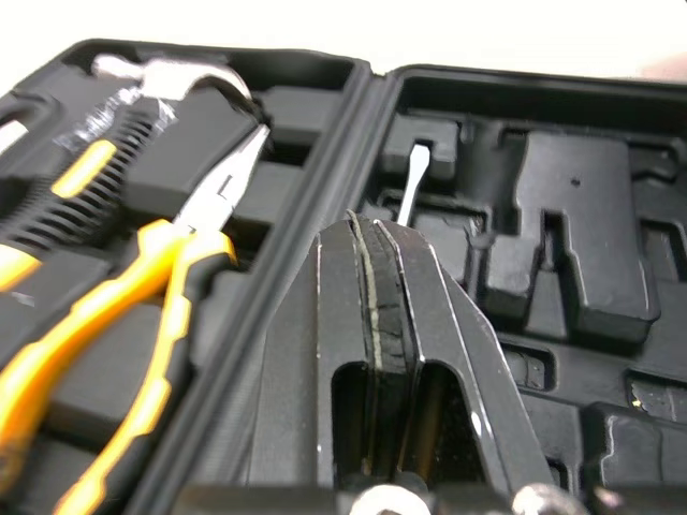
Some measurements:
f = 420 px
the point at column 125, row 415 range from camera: 11.8 cm
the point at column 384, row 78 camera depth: 21.3 cm
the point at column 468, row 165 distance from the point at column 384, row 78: 6.4 cm
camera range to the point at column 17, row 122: 21.4 cm
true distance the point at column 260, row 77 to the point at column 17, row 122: 12.5 cm
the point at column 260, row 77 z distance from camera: 23.5 cm
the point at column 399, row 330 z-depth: 6.2 cm
